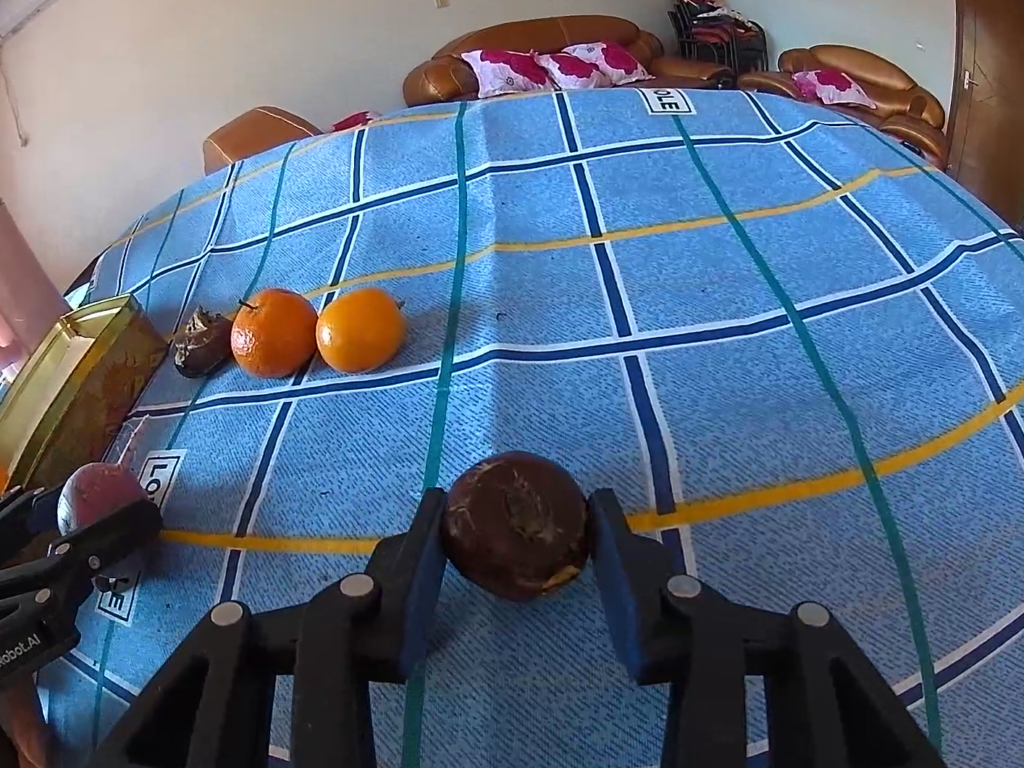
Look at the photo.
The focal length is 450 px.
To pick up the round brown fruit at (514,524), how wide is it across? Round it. 4 cm.
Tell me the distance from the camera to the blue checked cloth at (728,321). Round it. 17 cm.
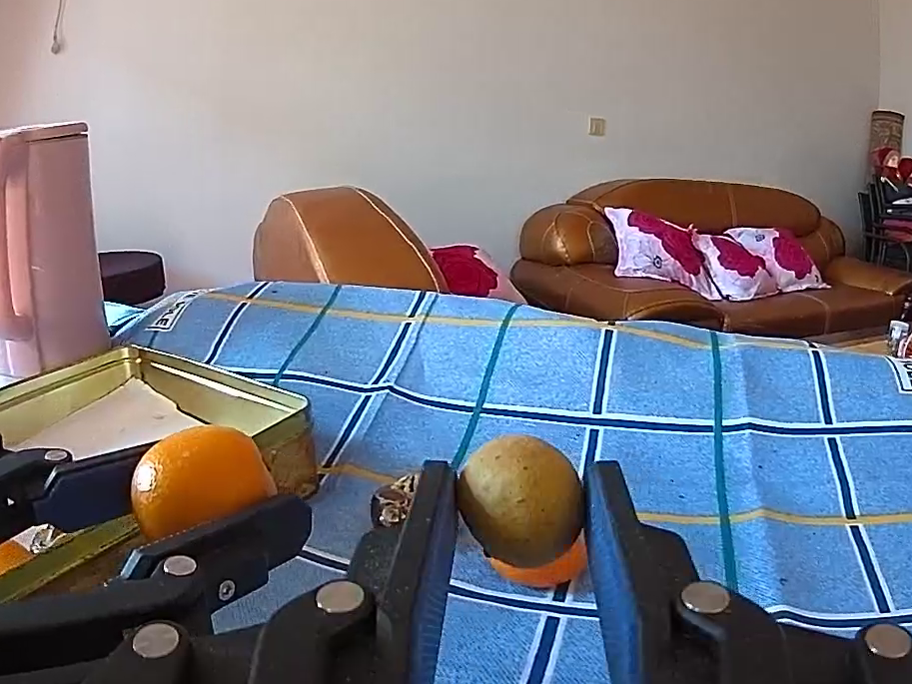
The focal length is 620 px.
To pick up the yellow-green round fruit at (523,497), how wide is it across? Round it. 2 cm.
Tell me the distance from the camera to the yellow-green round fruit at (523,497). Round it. 11 cm.
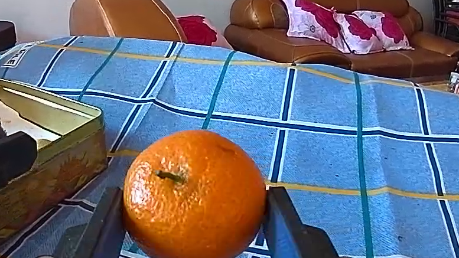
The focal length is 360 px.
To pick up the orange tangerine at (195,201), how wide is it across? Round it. 4 cm.
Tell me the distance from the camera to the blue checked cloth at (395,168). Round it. 29 cm.
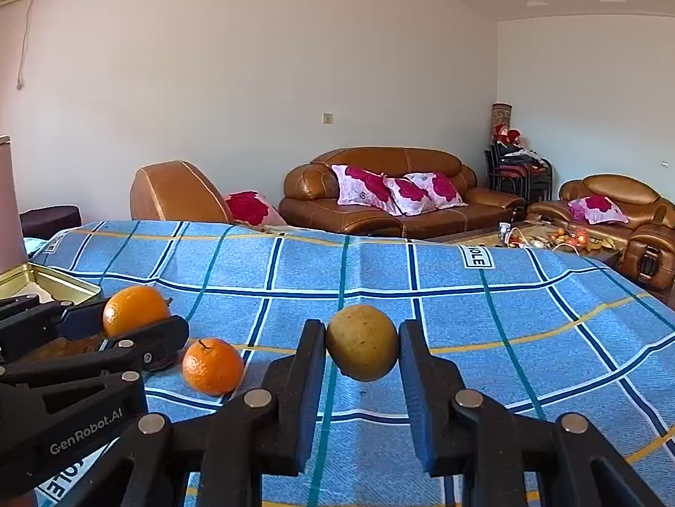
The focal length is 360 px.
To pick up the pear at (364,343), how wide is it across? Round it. 2 cm.
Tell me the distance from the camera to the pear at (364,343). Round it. 11 cm.
